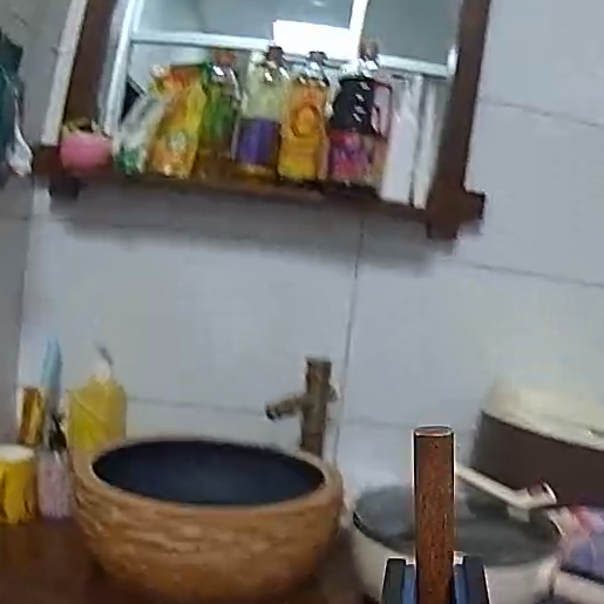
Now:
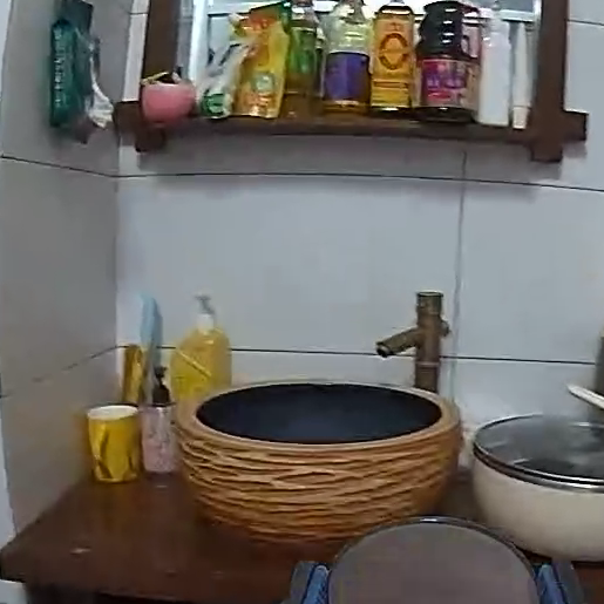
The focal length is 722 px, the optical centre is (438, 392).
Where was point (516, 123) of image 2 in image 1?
[416, 200]
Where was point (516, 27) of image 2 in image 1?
[426, 100]
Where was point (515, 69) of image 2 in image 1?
[420, 147]
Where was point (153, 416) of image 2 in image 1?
[49, 460]
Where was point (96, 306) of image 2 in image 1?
[0, 346]
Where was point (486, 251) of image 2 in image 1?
[377, 321]
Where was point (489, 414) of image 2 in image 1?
[370, 482]
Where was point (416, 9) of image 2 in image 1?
[332, 82]
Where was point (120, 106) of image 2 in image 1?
[39, 151]
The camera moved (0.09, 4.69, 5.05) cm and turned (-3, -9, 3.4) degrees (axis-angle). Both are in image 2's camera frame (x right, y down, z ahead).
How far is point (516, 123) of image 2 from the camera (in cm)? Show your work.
Match in image 1: (416, 200)
Lens distortion: too large to triangulate
Estimated depth: about 110.1 cm
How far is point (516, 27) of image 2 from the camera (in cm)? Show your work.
Match in image 1: (426, 100)
Lens distortion: too large to triangulate
Estimated depth: about 110.6 cm
